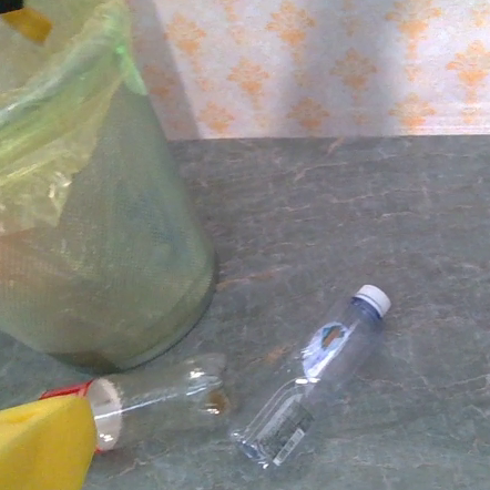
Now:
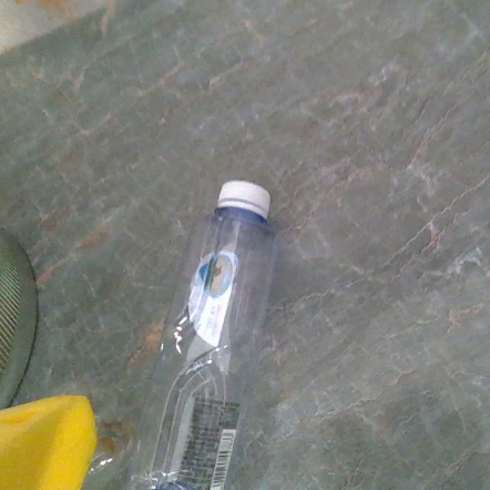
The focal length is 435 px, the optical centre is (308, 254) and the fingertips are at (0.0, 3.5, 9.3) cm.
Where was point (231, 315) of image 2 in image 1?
[328, 366]
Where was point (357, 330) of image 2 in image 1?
[406, 419]
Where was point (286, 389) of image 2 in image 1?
[342, 432]
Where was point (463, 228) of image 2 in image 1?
out of view
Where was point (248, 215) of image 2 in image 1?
[373, 311]
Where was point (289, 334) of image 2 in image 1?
[361, 398]
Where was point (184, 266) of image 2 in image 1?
[318, 322]
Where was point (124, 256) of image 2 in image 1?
[278, 297]
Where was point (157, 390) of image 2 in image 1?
[260, 390]
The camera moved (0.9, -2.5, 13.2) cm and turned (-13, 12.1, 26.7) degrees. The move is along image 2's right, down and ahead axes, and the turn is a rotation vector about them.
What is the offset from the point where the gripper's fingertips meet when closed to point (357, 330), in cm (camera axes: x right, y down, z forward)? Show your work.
Same point in image 1: (406, 419)
Lens distortion: small
Corrected for the turn = (406, 419) rotated by (13, -12.1, -26.7) degrees = (349, 277)
Shift in y = 277 - 330 = -53 px
Pixels from centre = 277 - 254 = 23 px
Depth = (focal length * move down - pixels from centre * move ahead) / shift = (435 * (-2.5) - 23 * 13.2) / (-53) = (-1087.5 - 303.6) / (-53) = -1391.1 / (-53) = 26.2 cm
Right of the camera = (x - centre x) * depth / focal length = (357 - 308) * 26.2 / 435 = 3.0 cm
Down from the camera = (y - centre y) * depth / focal length = (330 - 254) * 26.2 / 435 = 4.6 cm
From the fingertips = (right, down, depth) - fingertips = (3.0, 4.6, 26.2) - (0.0, 3.5, 9.3) = (3.0, 1.1, 16.9) cm
Between the fingers? no
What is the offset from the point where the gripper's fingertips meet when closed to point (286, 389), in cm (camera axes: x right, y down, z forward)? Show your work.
Same point in image 1: (342, 432)
Lens distortion: small
Corrected for the turn = (342, 432) rotated by (13, -12.1, -26.7) degrees = (303, 316)
Shift in y = 316 - 389 = -73 px
Pixels from centre = 316 - 254 = 62 px
Depth = (focal length * move down - pixels from centre * move ahead) / shift = (435 * (-2.5) - 62 * 13.2) / (-73) = (-1087.5 - 818.4) / (-73) = -1905.9 / (-73) = 26.1 cm
Right of the camera = (x - centre x) * depth / focal length = (286 - 308) * 26.1 / 435 = -1.3 cm
Down from the camera = (y - centre y) * depth / focal length = (389 - 254) * 26.1 / 435 = 8.1 cm
From the fingertips = (right, down, depth) - fingertips = (-1.3, 8.1, 26.1) - (0.0, 3.5, 9.3) = (-1.3, 4.6, 16.8) cm
Between the fingers? no
